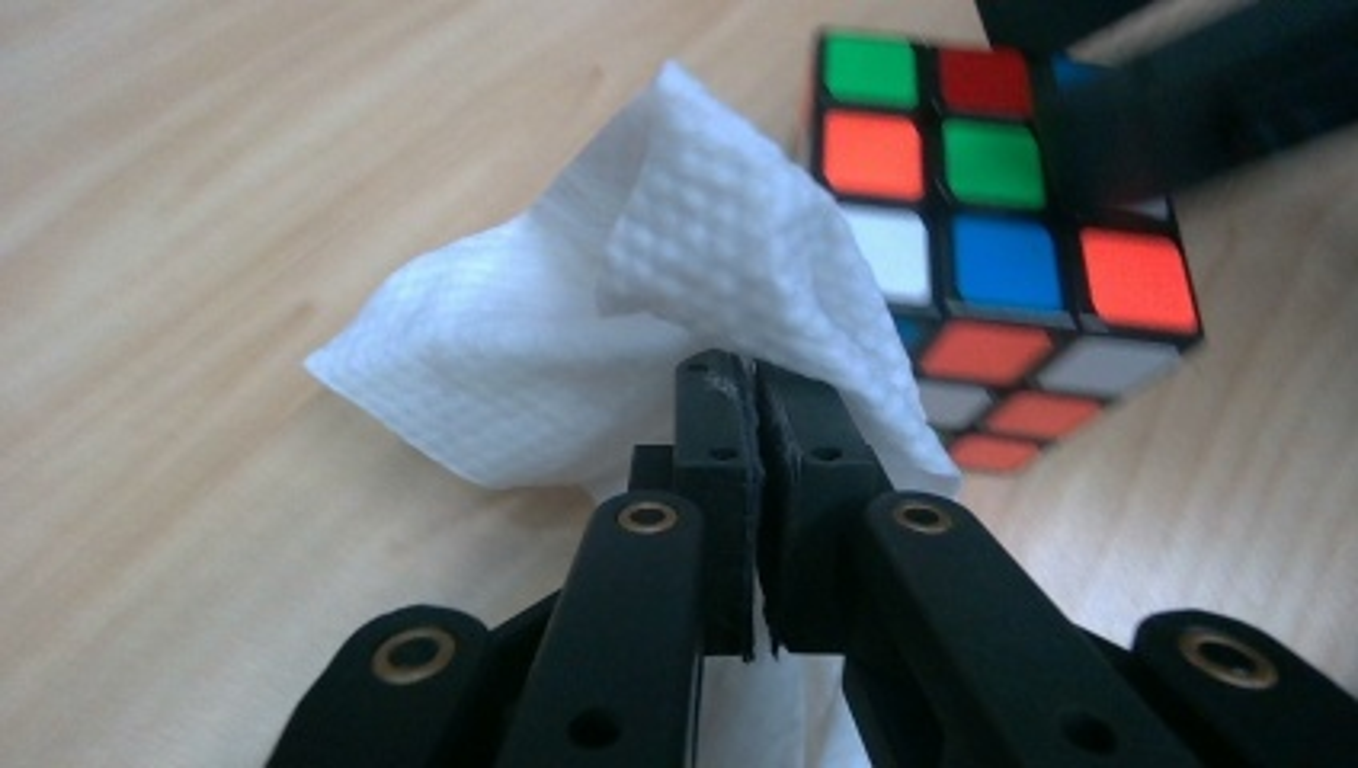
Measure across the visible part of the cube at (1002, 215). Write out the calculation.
Physical size ≈ 6.8 cm
Endpoints: (921, 44), (1097, 414)
Apparent size = √((1097 − 921)² + (414 − 44)²) = 410 px
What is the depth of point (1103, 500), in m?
0.143
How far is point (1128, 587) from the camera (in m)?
0.136
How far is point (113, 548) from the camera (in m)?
0.134
